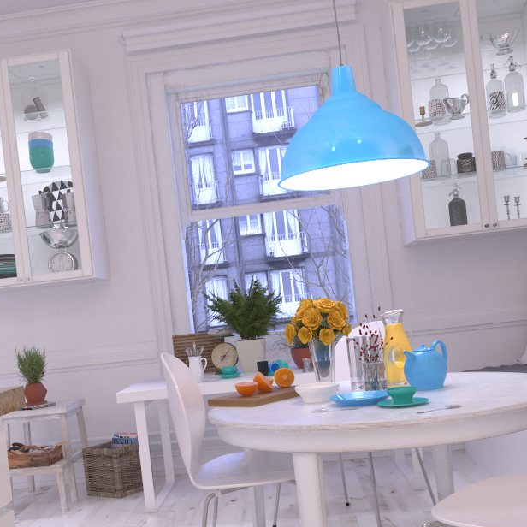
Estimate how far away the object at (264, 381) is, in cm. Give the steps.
Edge pixels: (235, 386), (294, 375)
Actual span ≈ 21.7 cm
Span in pixels = √((294 - 235)² + (386 - 375)²) = 60 px
Focal length ≈ 760 px
Distance from the camera = focal length · actual span / span in pixels = 760 · 21.7 / 60 = 274.9 cm
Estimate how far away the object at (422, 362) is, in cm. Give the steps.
Edge pixels: (434, 341), (434, 389)
Actual span ≈ 16.1 cm
Span in pixels = 389 - 341 = 48 px
Distance from the camera = focal length · actual span / span in pixels = 760 · 16.1 / 48 = 254.9 cm
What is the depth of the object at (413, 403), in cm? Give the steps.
Edge pixels: (377, 403), (428, 401)
Actual span ≈ 14.9 cm
Span in pixels = √((428 - 377)² + (403 - 401)²) = 51 px
Distance from the camera = focal length · actual span / span in pixels = 760 · 14.9 / 51 = 222.0 cm
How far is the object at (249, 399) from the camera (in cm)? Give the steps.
Edge pixels: (207, 404), (297, 392)
Actual span ≈ 32.4 cm
Span in pixels = √((297 - 207)² + (404 - 392)²) = 91 px
Distance from the camera = focal length · actual span / span in pixels = 760 · 32.4 / 91 = 270.6 cm
